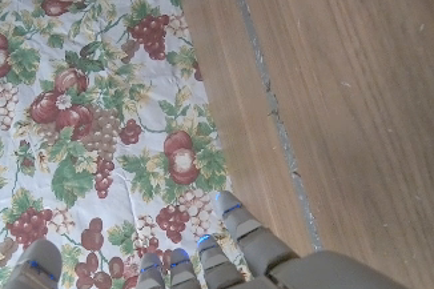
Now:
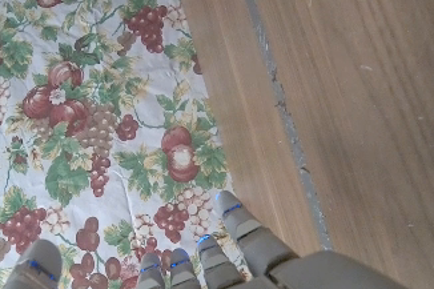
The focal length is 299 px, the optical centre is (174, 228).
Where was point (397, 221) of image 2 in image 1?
[374, 221]
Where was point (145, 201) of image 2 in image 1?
[148, 203]
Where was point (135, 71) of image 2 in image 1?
[138, 77]
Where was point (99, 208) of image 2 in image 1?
[103, 209]
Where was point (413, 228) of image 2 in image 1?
[387, 227]
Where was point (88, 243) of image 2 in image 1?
[92, 242]
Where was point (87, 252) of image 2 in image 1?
[91, 252]
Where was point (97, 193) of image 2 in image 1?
[102, 195]
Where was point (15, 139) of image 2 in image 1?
[22, 142]
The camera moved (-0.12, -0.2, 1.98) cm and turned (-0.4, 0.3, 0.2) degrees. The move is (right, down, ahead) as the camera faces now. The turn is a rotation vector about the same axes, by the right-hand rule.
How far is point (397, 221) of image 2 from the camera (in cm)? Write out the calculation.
Match in image 1: (374, 221)
Lens distortion: small
Corrected for the turn = (374, 221) rotated by (0.4, -0.3, -0.2) degrees = (372, 218)
Disparity in x = 372 - 397 = -25 px
Pixels from centre = 372 - 174 = 198 px
Depth = (focal length * move right - pixels from centre * move ahead) / disparity = (299 * (-0.12) - 198 * 1.98) / (-25) = (-35.88 - 392.04) / (-25) = -427.92 / (-25) = 17.1 cm
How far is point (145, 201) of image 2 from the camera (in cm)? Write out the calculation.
Match in image 1: (148, 203)
Lens distortion: small
Corrected for the turn = (148, 203) rotated by (0.4, -0.3, -0.2) degrees = (146, 201)
Disparity in x = 146 - 145 = 1 px, too small to triangulate
Depth by eye ~ 52.2 cm
